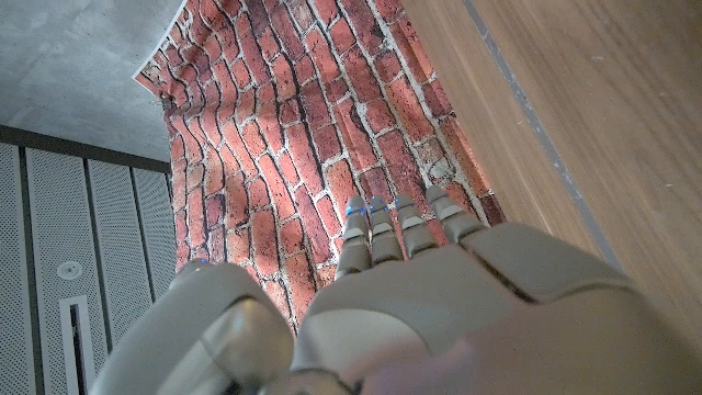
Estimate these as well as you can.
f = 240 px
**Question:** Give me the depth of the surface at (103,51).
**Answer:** 91.4 centimetres

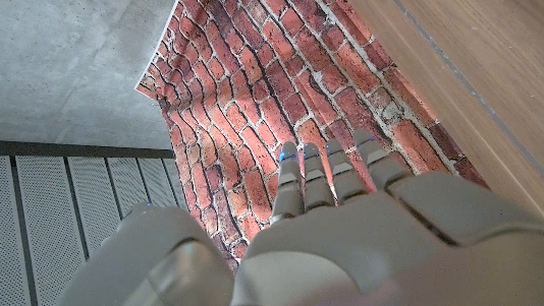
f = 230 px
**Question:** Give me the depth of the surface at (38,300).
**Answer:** 98.1 centimetres

